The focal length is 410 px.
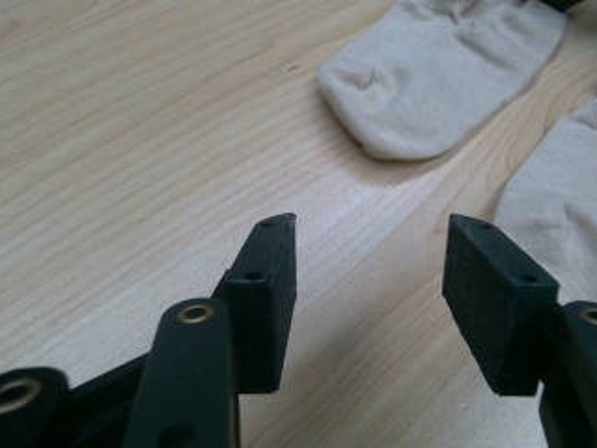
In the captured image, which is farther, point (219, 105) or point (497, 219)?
point (219, 105)

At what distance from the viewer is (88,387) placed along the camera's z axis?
6.6cm

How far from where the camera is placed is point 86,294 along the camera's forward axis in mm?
143

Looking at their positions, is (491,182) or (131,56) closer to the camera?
(491,182)

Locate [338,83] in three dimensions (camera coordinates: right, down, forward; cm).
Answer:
(2.0, -6.8, 19.3)

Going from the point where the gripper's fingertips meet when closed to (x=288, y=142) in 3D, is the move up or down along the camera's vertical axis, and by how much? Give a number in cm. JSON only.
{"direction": "up", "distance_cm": 4.2}

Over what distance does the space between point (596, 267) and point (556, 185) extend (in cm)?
3.8

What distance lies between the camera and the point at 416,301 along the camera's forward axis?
0.138 meters

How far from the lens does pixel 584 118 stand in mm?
170

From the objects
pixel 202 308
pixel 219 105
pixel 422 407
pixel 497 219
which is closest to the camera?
pixel 202 308

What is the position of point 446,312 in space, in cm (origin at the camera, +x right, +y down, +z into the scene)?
(5.1, 3.0, 13.5)

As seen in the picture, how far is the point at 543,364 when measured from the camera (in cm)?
6.9

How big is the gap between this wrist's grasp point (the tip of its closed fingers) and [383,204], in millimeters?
51

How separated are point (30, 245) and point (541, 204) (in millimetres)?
187

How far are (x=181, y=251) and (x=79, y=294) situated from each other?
0.036 metres

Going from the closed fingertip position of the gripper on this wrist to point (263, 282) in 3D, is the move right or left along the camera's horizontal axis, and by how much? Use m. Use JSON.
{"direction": "left", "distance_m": 0.025}

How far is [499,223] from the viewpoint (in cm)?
14.3

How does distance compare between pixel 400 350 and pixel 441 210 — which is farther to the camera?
pixel 441 210

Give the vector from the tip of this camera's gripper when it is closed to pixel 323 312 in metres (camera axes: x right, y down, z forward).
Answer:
(-0.010, 0.022, 0.024)

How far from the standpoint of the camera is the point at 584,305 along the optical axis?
6.6cm

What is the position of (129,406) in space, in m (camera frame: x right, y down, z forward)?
(-0.027, 0.029, 0.067)

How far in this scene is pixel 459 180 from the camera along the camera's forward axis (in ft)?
0.535

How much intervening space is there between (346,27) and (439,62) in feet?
0.177

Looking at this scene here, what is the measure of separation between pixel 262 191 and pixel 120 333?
70 millimetres

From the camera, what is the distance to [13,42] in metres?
0.212

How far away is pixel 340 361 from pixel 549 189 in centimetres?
10.7

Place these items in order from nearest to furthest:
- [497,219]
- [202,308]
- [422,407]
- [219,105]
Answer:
[202,308], [422,407], [497,219], [219,105]
